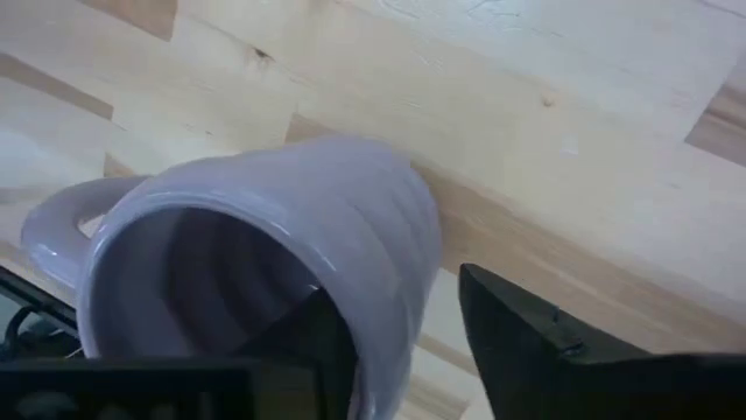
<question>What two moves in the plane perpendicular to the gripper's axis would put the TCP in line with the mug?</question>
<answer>I'd say 2.9 inches left and 0.1 inches up.</answer>
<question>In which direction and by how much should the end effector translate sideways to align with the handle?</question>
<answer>Just about 4.0 inches left.</answer>
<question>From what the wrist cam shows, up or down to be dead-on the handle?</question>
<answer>Go up.</answer>
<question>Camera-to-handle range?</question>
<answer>Roughly 4.2 inches.</answer>
